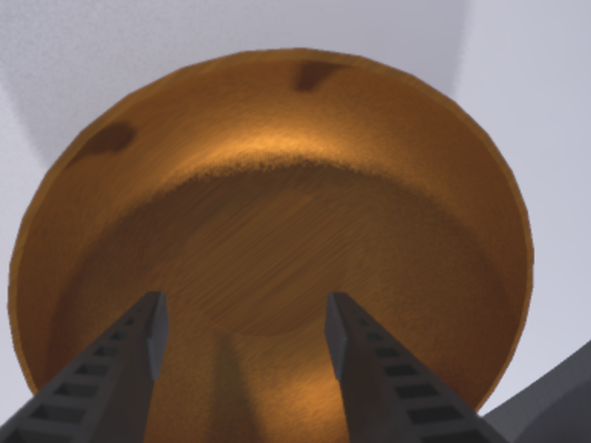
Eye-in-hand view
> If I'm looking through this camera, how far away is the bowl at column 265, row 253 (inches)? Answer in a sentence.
The bowl at column 265, row 253 sits about 7.7 inches away.
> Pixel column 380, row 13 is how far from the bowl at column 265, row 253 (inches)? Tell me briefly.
Somewhere around 4.4 inches.
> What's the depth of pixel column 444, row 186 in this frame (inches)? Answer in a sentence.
Its depth is about 6.6 inches.
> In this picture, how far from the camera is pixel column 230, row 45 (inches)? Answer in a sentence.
It's roughly 6.7 inches from the lens.
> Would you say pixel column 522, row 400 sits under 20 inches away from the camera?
Yes.
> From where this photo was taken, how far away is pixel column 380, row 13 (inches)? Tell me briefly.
6.9 inches or so.
